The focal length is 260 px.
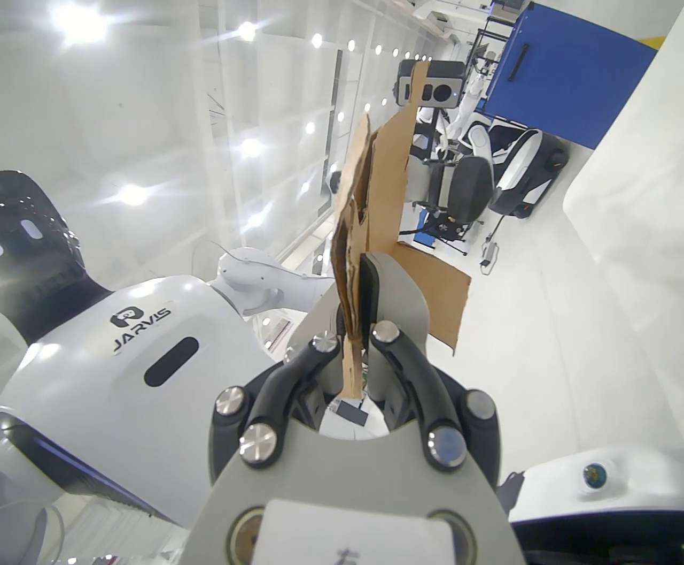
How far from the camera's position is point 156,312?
12.41 inches

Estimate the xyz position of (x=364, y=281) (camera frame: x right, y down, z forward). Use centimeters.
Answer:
(0.8, 0.4, 11.1)

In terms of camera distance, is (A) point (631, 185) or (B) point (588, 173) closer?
(A) point (631, 185)

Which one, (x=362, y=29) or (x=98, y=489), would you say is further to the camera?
(x=362, y=29)

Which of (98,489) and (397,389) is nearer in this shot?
(397,389)

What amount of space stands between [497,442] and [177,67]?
14.405ft

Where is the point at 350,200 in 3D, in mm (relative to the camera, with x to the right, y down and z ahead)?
(2, -26, 93)

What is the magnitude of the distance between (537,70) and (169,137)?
3.951m

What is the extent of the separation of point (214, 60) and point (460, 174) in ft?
14.655

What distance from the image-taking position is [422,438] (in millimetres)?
58

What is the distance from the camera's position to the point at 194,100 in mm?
3265

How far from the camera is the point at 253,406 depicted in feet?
0.233

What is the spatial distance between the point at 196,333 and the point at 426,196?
13.23 inches

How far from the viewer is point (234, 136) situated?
4.017 meters

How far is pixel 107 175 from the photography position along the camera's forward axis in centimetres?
286.1

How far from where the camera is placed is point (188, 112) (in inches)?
129.16

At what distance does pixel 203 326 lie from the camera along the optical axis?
34.8 cm
